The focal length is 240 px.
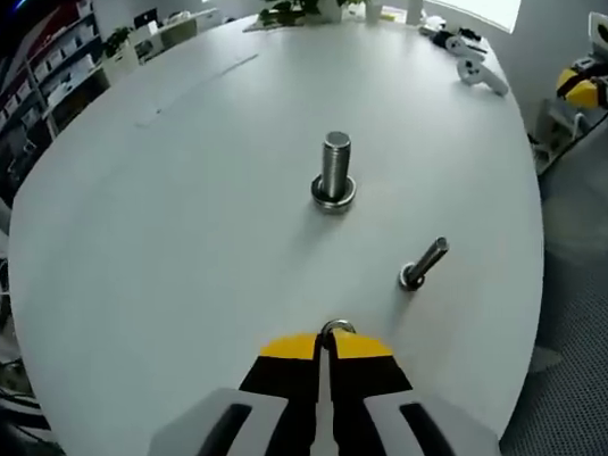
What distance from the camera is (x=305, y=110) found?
0.935ft

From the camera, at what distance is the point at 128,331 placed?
15.4 cm

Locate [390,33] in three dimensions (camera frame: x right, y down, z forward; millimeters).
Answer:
(267, -635, 554)

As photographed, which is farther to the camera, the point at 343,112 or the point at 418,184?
the point at 343,112

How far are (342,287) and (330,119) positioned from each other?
203 millimetres

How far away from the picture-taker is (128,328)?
0.16 m

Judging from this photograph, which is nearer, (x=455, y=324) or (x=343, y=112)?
(x=455, y=324)

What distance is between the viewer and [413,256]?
0.580 ft

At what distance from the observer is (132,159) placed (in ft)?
0.89

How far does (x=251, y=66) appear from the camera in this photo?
392 millimetres

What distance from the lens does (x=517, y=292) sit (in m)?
0.15

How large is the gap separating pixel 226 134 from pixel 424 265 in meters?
0.26

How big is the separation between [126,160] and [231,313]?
0.28 m

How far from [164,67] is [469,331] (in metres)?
0.86

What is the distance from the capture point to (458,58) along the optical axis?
0.46 m

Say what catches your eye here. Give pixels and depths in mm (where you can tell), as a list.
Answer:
- thick threaded stud (335, 165): 161 mm
- white table (169, 233): 202 mm
- small metal washer (335, 325)
- thinner bolt (424, 264): 133 mm

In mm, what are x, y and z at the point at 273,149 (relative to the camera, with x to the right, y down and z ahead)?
(-34, -84, 248)

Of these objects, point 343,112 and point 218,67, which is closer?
point 343,112
